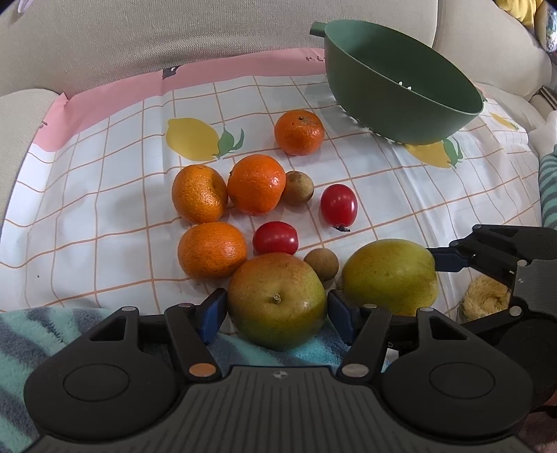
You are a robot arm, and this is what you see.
If the green colander were shoved to the right across the picture, would it head toward the edge or the middle?
A. the edge
B. the middle
A.

If I poke the green colander on its left side, will it slide toward the centre of the photo?
A. no
B. yes
A.

